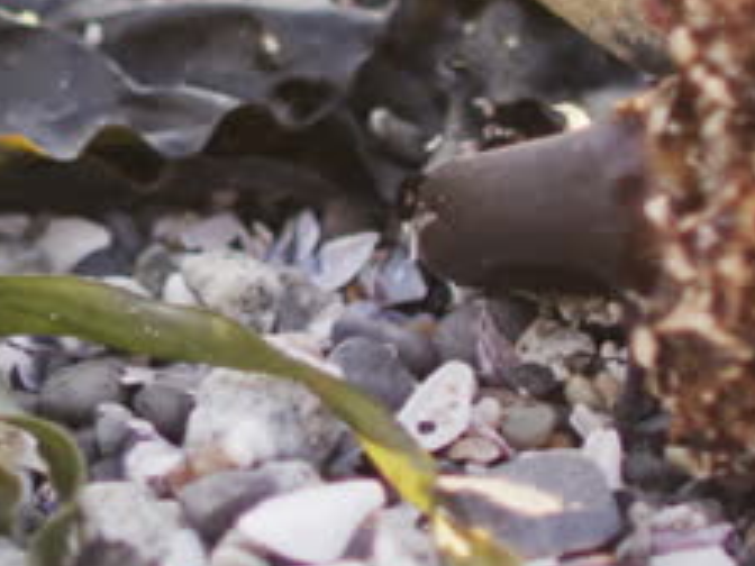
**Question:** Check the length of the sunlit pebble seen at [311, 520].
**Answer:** ~2.0 cm.

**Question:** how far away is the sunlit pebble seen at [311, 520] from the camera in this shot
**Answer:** ~36.6 cm.

